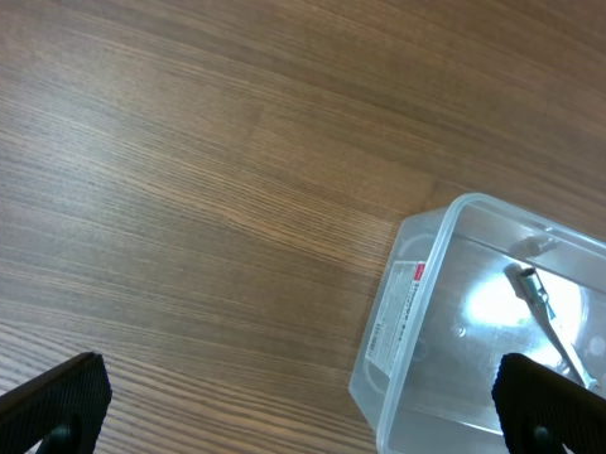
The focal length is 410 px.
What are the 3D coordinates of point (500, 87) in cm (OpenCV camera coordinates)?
(18.7, -13.2, 38.6)

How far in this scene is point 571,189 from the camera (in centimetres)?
39.7

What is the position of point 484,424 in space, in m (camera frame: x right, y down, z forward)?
(0.166, 0.182, 0.372)

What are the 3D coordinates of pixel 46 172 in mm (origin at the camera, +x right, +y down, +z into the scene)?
(-194, -41, 308)

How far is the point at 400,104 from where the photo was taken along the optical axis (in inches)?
14.39

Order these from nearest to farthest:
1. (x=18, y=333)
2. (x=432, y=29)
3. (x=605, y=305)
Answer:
(x=18, y=333) < (x=432, y=29) < (x=605, y=305)

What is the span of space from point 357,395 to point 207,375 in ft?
0.407

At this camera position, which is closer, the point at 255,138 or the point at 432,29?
the point at 255,138

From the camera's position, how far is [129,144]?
0.320m

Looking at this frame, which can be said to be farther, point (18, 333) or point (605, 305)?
point (605, 305)

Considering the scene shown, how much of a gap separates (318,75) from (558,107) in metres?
0.242

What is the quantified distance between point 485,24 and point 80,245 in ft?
1.332

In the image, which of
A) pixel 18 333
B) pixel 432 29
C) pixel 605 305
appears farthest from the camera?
pixel 605 305

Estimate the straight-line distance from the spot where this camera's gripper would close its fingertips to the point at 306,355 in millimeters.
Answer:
257

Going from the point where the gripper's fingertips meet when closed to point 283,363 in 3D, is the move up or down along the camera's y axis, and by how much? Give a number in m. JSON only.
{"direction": "down", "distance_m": 0.079}

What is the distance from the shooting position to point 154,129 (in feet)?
1.064

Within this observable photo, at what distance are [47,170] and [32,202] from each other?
2.6 cm

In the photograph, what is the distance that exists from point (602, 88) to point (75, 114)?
19.28 inches

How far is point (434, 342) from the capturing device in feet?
1.193

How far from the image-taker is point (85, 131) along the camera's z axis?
314mm

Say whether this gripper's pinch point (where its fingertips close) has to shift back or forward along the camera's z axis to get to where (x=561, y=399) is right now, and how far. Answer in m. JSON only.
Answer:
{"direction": "back", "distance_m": 0.023}

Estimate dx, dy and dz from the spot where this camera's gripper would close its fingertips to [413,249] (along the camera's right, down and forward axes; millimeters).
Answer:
(84, -17, 215)

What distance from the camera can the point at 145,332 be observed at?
0.318m

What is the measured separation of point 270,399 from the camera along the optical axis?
335 millimetres

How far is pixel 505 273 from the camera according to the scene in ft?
1.245

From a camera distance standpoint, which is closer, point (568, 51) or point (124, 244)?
point (124, 244)
